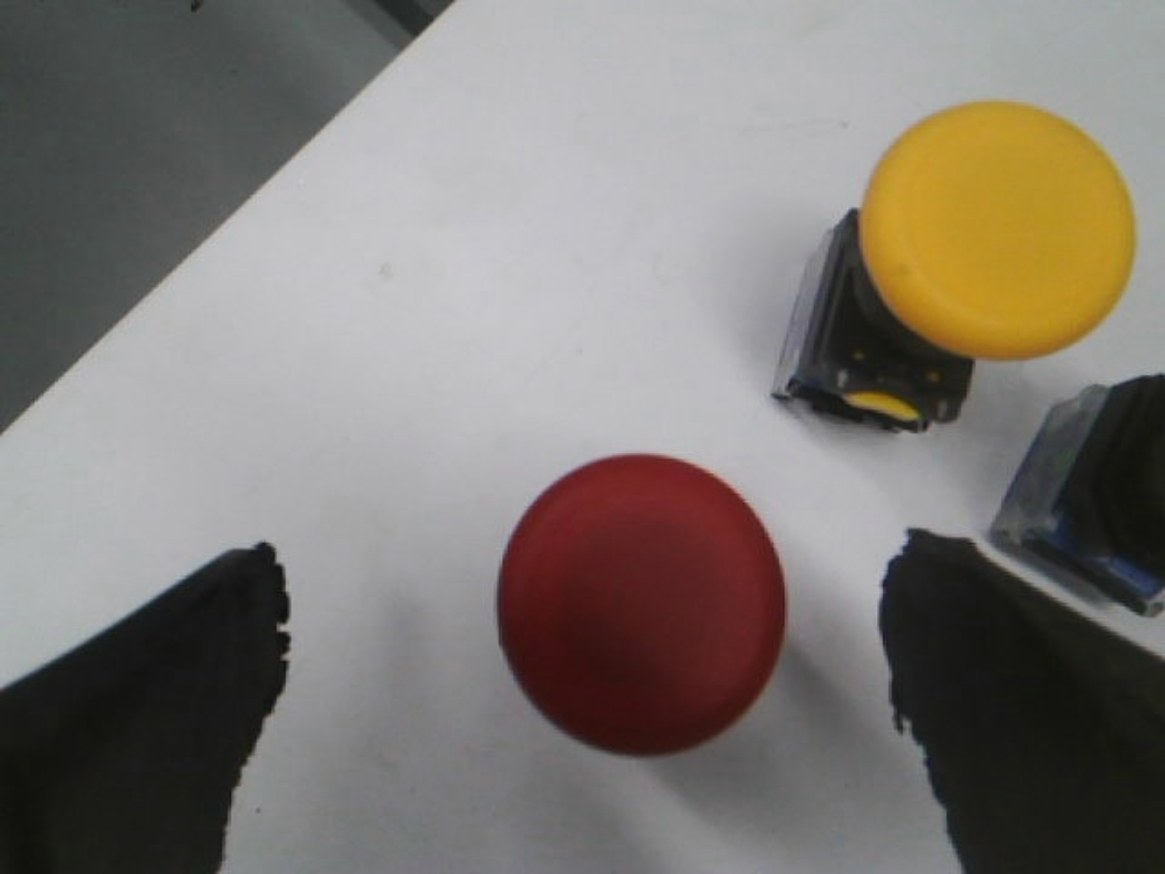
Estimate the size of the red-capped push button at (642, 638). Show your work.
Real size ≈ 3.8 cm
Edge pixels: (642, 456), (642, 752)
Apparent size = 752 - 456 = 296 px
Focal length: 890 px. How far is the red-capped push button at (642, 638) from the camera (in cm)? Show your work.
Depth = focal length × real size / apparent size = 890 × 3.8 / 296 = 11.4 cm
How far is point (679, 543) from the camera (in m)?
0.118
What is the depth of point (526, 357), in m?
0.198
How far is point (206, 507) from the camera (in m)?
0.192
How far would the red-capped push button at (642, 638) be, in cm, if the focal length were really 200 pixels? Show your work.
Depth = focal length × real size / apparent size = 200 × 3.8 / 296 = 2.6 cm
